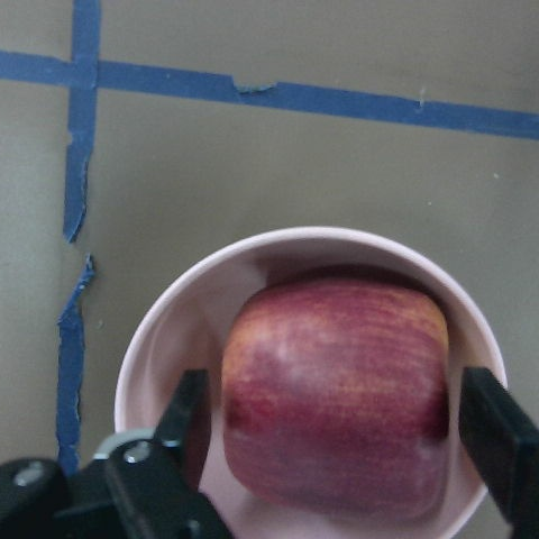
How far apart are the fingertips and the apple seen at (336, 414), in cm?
Looks like 2.0 centimeters.

